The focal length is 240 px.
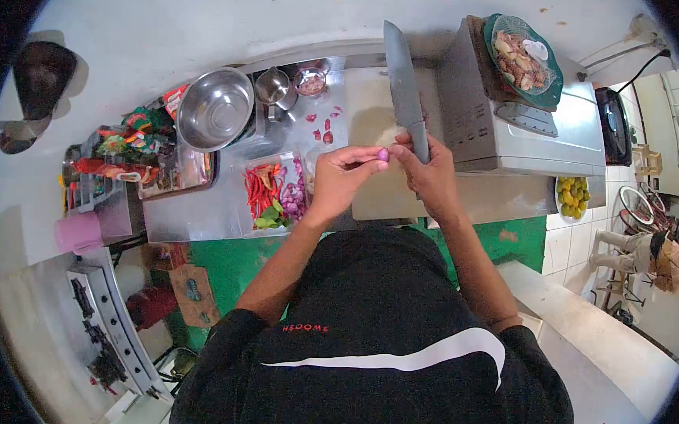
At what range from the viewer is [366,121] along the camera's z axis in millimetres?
653

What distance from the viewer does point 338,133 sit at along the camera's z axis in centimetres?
64.4

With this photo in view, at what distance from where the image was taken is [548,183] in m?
0.58

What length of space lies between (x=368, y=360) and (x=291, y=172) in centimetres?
54.6

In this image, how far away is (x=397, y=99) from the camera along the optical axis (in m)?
0.32

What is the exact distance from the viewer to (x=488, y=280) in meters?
0.32

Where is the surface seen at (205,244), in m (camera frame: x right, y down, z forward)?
(-0.896, 0.214, 1.410)

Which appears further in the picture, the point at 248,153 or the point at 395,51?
the point at 248,153

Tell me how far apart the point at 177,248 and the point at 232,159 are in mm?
1191

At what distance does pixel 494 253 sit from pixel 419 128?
142.5 centimetres

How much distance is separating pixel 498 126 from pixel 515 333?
35.5 centimetres

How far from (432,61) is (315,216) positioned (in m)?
0.56

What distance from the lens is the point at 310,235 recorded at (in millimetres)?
365

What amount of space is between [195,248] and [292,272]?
1.37 m

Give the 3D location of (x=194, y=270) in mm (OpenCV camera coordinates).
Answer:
(-1067, 423, 1482)

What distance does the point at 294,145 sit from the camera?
64.9 cm

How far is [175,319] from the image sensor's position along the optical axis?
1697 mm

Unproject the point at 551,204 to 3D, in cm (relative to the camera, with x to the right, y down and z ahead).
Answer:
(76.6, -3.3, 61.1)

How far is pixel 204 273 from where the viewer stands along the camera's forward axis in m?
1.48
